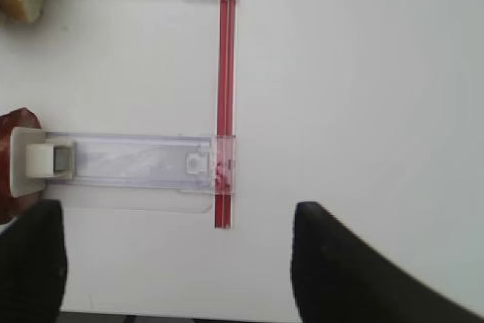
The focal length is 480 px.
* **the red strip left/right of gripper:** Right.
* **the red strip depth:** 0.32 m.
